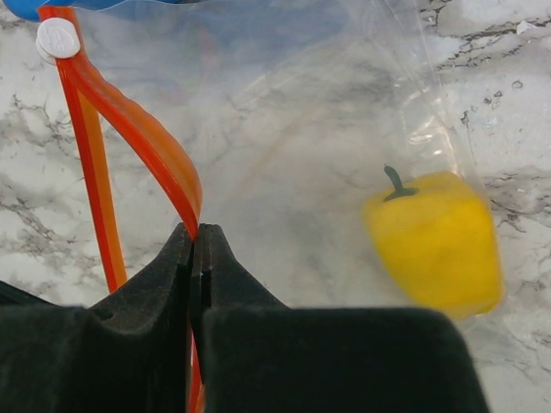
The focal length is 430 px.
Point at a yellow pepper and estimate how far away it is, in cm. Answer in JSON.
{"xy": [428, 221], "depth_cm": 24.8}
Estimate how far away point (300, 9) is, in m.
0.340
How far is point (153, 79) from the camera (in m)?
0.404
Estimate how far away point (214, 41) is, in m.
0.375
